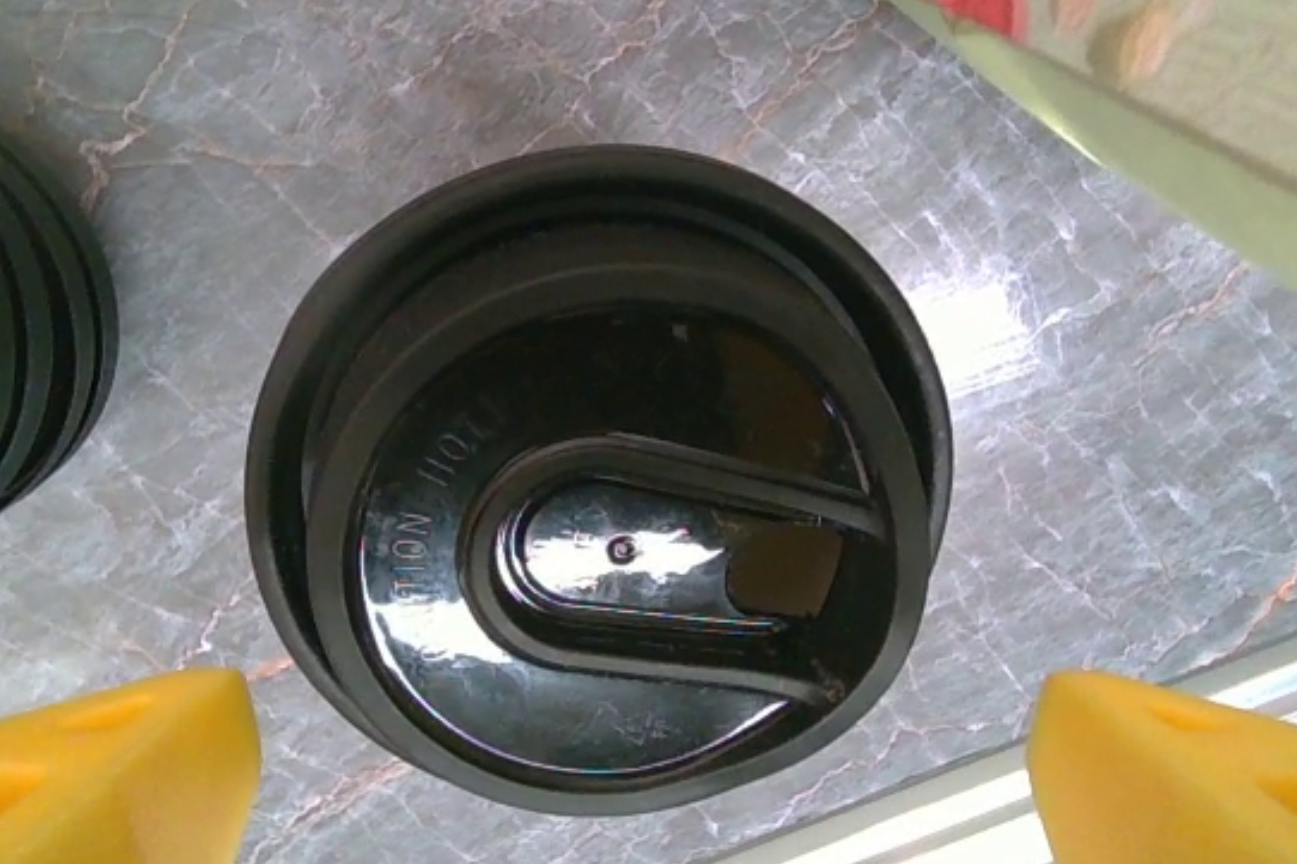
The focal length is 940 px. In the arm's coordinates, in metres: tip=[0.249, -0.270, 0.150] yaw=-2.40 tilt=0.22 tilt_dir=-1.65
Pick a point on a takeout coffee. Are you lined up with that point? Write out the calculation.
Takeout coffee: at (606, 484)
Going straight down, the gripper lands at: (618, 621)
Error right in the picture ≈ -0.001 m
Error up in the picture ≈ 0.017 m
Picture right, in the arm's axes = (cos(yaw), sin(yaw)) = (cos(-2.40), sin(-2.40)) = (-0.737, -0.675)
Picture up, in the arm's axes = (-sin(yaw), cos(yaw)) = (0.675, -0.737)
Move = error right × picture right + error up × picture up = -0.001 × (-0.737, -0.675) + 0.017 × (0.675, -0.737) = (0.012, -0.012) m
Target = tip + move = (0.249, -0.270) + (0.012, -0.012) = (0.261, -0.282) m
Length of the move = √(0.012² + (-0.012)²) = 0.017 m
Lined up (within 0.02 m)? 0.017 < 0.02, so yes
